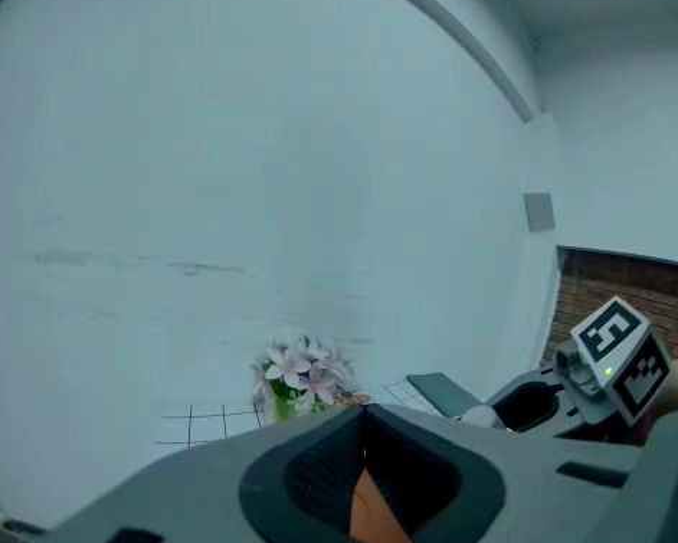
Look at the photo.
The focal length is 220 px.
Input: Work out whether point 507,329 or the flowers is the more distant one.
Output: Point 507,329
